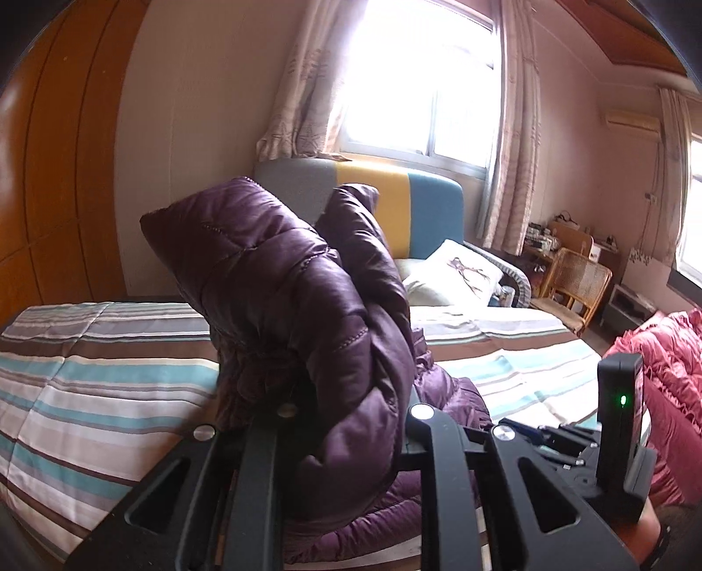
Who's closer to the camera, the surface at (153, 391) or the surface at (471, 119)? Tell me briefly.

The surface at (153, 391) is closer.

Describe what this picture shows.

A dark purple puffy garment is held up by black grippers over a bed with a striped cover, in a room with a bright window, curtains, a chair and a desk.

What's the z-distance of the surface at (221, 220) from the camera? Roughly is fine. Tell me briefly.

That's 0.1 meters.

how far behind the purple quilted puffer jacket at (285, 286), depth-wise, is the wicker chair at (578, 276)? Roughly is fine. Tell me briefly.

I'd say 1.1 meters.

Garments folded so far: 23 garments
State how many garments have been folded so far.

23 garments

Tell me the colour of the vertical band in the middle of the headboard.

The middle band of the headboard is yellow.

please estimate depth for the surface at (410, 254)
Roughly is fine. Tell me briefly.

Its depth is about 1.3 meters.

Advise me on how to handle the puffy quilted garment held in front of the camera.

Grip the fabric gently but securely and move it slowly so the shiny outer layer doesn't snag or tear.

